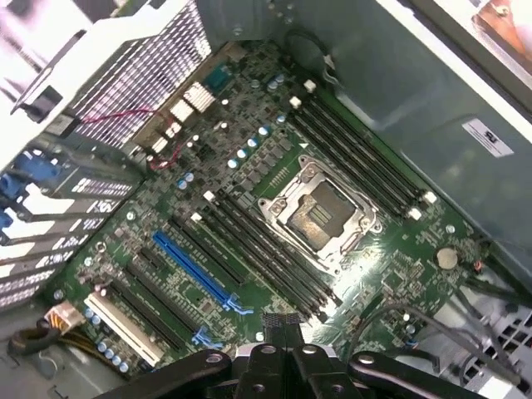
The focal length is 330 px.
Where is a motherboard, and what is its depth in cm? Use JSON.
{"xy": [278, 208], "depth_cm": 30.5}
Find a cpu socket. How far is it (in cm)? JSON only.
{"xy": [318, 214], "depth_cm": 30.9}
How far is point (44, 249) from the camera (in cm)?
25.1
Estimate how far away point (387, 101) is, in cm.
25.4
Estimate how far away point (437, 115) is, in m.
0.222
